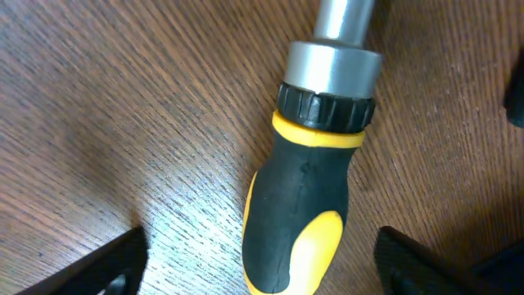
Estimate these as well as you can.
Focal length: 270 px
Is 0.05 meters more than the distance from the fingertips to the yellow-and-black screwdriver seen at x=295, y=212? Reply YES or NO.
YES
